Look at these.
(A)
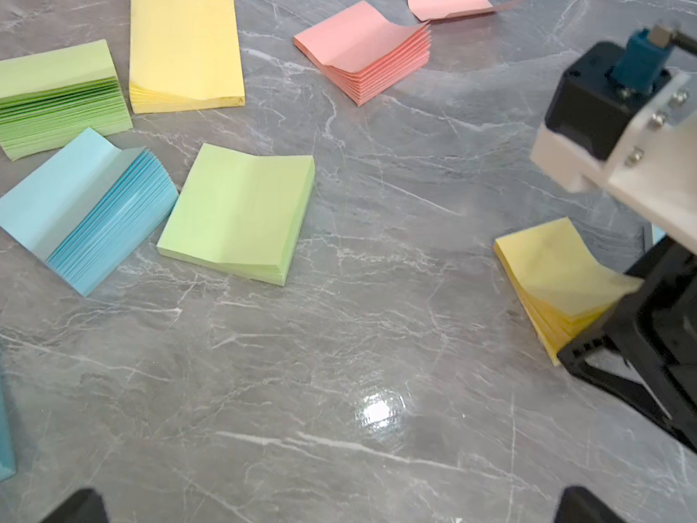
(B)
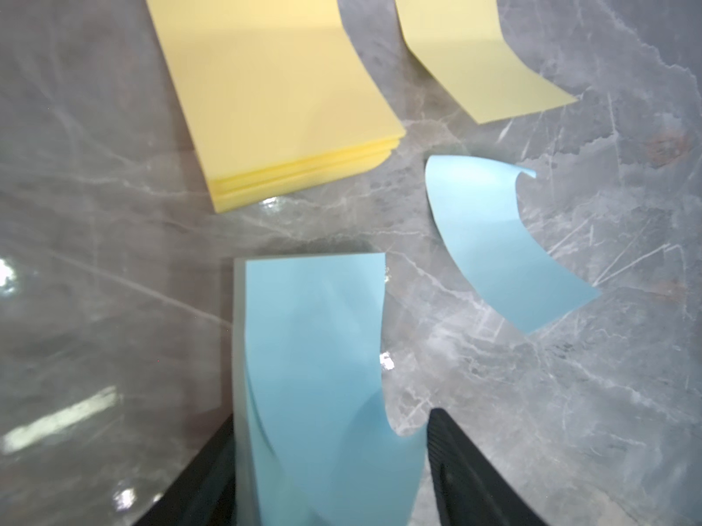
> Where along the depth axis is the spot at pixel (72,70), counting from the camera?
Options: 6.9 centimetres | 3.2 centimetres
6.9 centimetres
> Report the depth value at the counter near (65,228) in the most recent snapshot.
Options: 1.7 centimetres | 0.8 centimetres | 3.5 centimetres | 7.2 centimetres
7.2 centimetres
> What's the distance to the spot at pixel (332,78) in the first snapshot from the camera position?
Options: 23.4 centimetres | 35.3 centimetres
35.3 centimetres
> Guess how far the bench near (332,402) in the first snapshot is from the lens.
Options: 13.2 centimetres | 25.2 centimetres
25.2 centimetres
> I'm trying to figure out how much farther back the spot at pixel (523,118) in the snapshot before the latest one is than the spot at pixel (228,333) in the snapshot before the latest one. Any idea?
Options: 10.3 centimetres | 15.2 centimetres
10.3 centimetres
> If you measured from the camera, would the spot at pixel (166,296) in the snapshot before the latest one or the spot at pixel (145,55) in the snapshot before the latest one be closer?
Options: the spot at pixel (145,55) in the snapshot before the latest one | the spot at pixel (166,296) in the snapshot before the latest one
the spot at pixel (166,296) in the snapshot before the latest one
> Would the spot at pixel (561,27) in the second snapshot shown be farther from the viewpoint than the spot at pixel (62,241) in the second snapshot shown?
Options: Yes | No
Yes
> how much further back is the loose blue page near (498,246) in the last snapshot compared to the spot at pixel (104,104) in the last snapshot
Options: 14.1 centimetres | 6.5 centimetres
6.5 centimetres
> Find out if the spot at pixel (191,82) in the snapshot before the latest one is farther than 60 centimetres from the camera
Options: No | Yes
No
